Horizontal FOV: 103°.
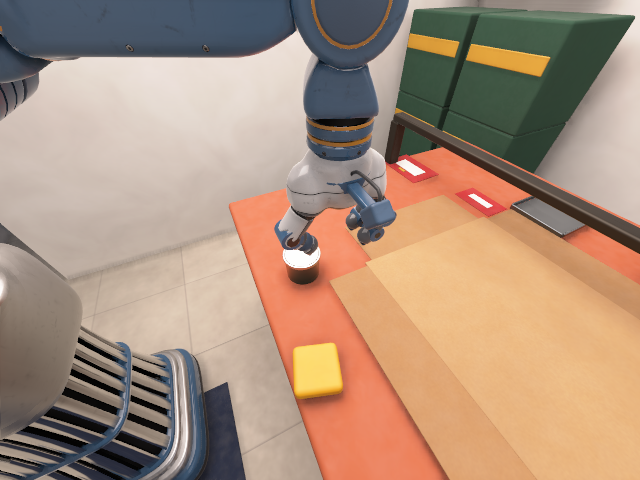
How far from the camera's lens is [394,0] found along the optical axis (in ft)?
0.471

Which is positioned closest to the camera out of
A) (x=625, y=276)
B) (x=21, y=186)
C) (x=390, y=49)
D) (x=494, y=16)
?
(x=625, y=276)

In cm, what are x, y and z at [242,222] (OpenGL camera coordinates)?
(-27.9, 6.3, -91.0)

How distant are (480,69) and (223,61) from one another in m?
1.286

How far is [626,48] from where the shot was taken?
3.869 ft

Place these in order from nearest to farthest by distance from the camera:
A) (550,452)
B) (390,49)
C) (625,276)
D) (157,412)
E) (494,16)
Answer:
(550,452)
(625,276)
(157,412)
(494,16)
(390,49)

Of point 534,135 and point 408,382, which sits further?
point 534,135

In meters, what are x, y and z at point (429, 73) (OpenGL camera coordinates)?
(0.652, 0.991, -1.504)

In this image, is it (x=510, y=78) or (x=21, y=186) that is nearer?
(x=510, y=78)

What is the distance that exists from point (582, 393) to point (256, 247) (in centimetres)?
84.4

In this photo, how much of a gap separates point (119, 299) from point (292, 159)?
1.435 metres

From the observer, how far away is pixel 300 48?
1.401 meters

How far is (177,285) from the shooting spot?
163.8cm

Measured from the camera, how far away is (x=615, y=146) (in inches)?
51.46

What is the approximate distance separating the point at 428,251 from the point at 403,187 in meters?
0.371

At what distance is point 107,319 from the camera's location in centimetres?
147.4

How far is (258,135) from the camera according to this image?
63.25 inches

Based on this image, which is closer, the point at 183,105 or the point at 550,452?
the point at 550,452

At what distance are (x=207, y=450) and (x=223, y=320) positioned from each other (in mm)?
598

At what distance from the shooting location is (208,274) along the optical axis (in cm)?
169.8

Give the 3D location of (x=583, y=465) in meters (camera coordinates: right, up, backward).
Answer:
(0.445, -0.381, -0.427)

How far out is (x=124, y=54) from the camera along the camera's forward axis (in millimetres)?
161

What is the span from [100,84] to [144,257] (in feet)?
3.590
